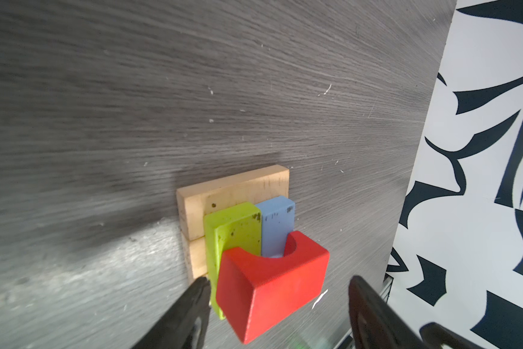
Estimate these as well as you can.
Verify: TCP axis passes within 9.5 millimeters of the lime green block seen at (x=237, y=232). Format: JSON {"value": false}
How much approach distance remains between the fingertips and the lime green block seen at (x=237, y=232)? Measure in millimetres. Roughly is fine. Format: JSON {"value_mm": 24}
Measure the gap from the fingertips to the light blue block seen at (x=274, y=223). Measure in millimetres. Roughly is fine. Format: JSON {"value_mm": 41}
Which side of the fingers is the red block seen at (x=271, y=282) on, and how far over? Measure in millimetres. Roughly is fine. Format: JSON Positive means right. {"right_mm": -2}
what depth is the red block seen at (x=271, y=282) at
Measure in millimetres. Roughly is fine. Format: JSON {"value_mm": 93}
In the picture from the camera on the wrist, what's the up/down difference between the red block seen at (x=271, y=282) and the gripper's direction line? Measure in millimetres. Roughly is fine. Format: JSON Positive means down. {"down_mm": -4}
